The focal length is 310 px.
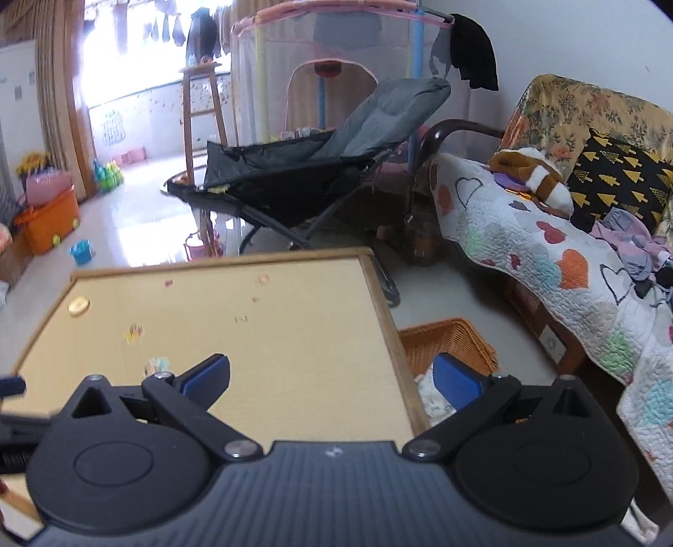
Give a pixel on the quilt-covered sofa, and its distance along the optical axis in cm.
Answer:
(547, 261), 64.0 cm

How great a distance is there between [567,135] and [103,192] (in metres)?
3.617

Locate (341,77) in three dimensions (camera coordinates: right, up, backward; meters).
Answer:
(0.077, 1.746, -2.261)

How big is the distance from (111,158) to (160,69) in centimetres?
140.8

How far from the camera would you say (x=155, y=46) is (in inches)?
104.31

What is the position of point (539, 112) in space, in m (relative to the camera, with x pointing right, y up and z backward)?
(0.927, 0.759, -1.016)

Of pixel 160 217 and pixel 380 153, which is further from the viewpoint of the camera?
pixel 160 217

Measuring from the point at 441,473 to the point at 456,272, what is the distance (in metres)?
1.294

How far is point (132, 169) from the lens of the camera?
3.121m

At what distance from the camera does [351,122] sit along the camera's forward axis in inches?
43.25

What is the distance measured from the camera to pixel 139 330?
0.319 metres

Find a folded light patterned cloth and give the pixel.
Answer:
[435, 398]

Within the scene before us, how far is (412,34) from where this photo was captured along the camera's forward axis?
0.974m

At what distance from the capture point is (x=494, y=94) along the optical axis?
1.378 metres

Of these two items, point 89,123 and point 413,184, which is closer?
point 413,184

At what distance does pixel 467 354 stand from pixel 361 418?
1.881ft

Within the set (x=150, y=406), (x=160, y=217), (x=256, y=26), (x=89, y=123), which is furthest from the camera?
(x=89, y=123)

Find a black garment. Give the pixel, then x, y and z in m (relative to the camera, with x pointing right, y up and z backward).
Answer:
(472, 50), at (0.654, 1.076, -1.050)

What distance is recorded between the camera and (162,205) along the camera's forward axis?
6.465 ft

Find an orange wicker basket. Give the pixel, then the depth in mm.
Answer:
(450, 336), 758 mm

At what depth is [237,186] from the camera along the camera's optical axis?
2.435 ft
